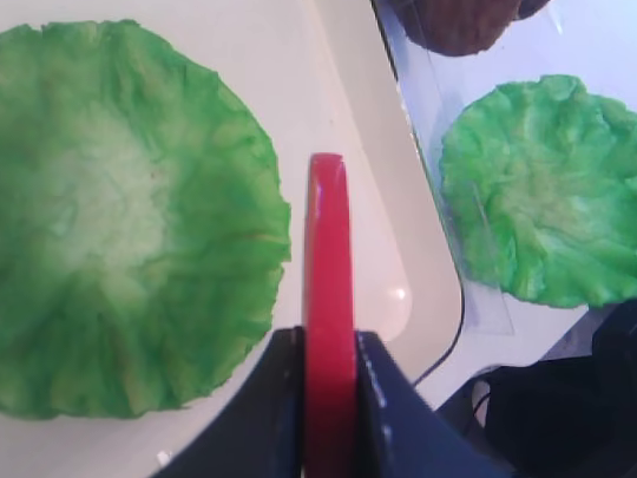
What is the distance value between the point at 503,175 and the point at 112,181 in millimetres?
202

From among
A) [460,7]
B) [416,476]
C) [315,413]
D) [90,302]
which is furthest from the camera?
[460,7]

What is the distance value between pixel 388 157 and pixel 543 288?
0.122m

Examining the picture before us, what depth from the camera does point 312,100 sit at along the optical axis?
0.253 meters

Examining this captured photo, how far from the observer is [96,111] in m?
0.172

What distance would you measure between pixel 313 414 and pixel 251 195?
0.119m

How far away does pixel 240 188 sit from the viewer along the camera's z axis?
0.199 m

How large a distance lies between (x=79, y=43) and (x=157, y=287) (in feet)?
0.250

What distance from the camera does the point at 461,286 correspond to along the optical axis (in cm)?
28.0

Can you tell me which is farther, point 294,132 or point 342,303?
point 294,132

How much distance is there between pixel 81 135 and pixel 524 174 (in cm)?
21.3

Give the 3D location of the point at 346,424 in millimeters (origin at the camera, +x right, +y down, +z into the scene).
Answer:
(4, 29, 93)

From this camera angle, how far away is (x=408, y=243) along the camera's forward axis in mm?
283

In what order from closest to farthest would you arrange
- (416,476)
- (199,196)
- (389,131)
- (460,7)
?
(416,476) < (199,196) < (460,7) < (389,131)

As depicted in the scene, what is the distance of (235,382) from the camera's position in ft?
0.729

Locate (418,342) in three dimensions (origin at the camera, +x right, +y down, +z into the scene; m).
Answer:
(0.048, 0.050, 0.281)

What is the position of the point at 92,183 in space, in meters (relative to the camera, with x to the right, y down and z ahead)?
(-0.066, -0.016, 0.170)

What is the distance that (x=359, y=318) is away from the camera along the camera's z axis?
27.3cm

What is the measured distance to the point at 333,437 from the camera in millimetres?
93

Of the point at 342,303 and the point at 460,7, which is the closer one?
the point at 342,303

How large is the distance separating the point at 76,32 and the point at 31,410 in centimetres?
10.7

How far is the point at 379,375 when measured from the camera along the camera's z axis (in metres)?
0.096

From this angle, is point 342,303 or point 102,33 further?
point 102,33
